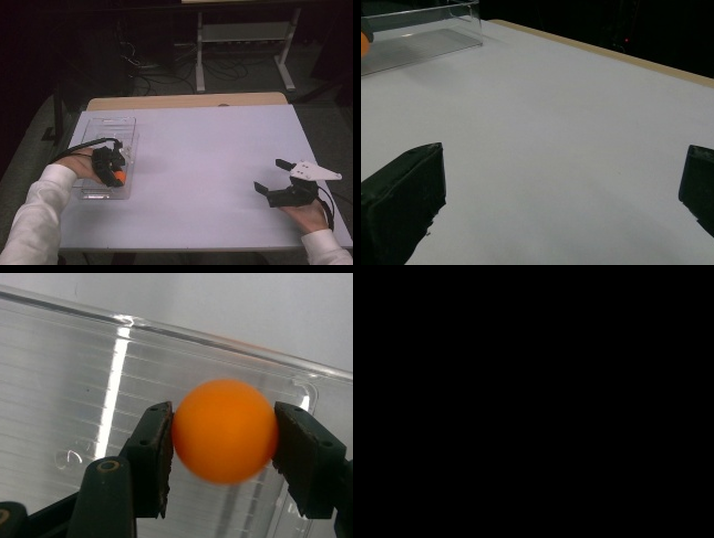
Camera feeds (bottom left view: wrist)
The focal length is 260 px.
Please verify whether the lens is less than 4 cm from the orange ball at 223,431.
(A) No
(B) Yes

(A)

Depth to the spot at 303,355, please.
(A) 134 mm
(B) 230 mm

(A)

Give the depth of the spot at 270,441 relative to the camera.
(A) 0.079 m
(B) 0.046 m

(A)

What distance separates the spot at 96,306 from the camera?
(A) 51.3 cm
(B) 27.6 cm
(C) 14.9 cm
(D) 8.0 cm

(C)

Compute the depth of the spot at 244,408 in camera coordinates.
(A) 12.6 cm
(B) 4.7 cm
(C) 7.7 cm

(C)

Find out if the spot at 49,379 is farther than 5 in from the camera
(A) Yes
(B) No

(A)

